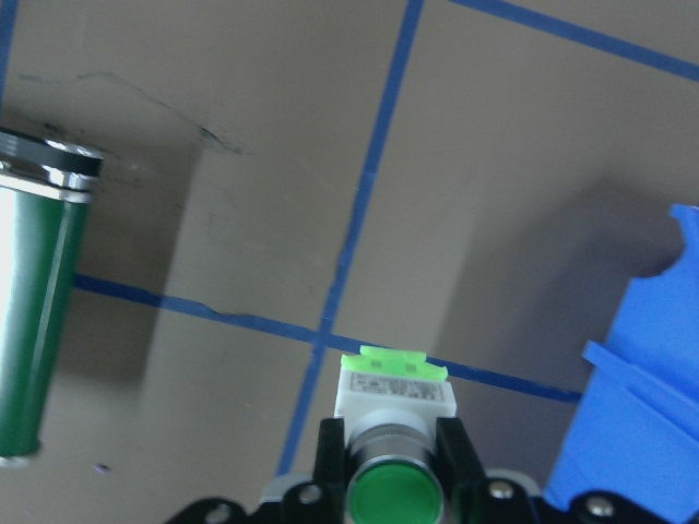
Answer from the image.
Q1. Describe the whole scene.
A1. A beige surface is divided by crossing blue lines, with a shiny cylinder with a dark and silver top on the left and a blue plastic-looking object on the right. At the bottom, dark gripper fingers are around a white object with a round green end and a bright green piece on its far side. Soft shadows and a few dark scuff marks are visible on the surface.

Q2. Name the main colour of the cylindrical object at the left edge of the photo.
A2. Green

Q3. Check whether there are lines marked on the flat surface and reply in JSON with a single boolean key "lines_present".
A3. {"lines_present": true}

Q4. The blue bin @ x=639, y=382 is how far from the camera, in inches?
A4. 12.3 in

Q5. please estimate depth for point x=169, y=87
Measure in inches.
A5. 12.5 in

